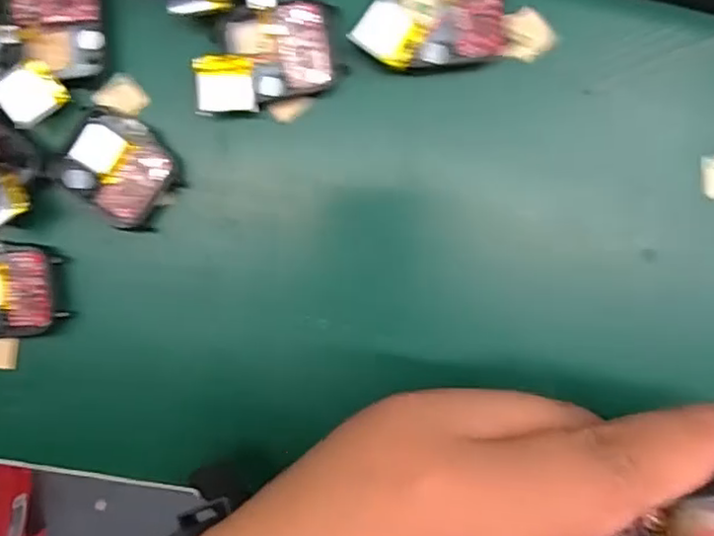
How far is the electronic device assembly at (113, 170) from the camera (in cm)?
25.5
